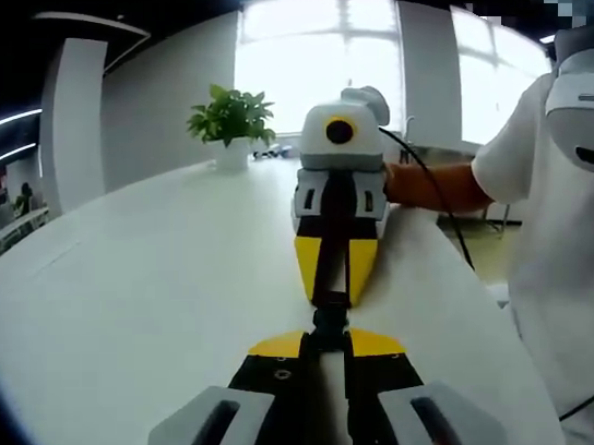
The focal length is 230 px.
(1) Which is closer: the white table at column 145, row 278, the black plastic buckle at column 330, row 317?
Solution: black plastic buckle
(2) So how far away from us is pixel column 389, row 298 in this picture? Report lengths in cm. Round it.
Solution: 15
(3) How far apart are pixel column 322, row 232 and the potted plant at column 230, row 125 in real space, point to point? Report lengths in cm. Round it.
Solution: 75
(4) Work out how much farther the potted plant at column 230, row 125 lies from the camera than pixel column 287, row 259 does. Report lengths in cm. Round it.
Solution: 57
(5) distance camera pixel column 443, row 308
Report lengths in cm. Round it.
Solution: 13
(6) What's the distance to pixel column 498, row 257 from the camera position? Report lengths in cm. Round it.
Solution: 132
(7) Is pixel column 286, row 223 in front of pixel column 322, row 232, as seen from the camera?
Solution: Nope
(8) Give me the depth of pixel column 251, row 355. Report lengths in cm. Round it.
Solution: 8
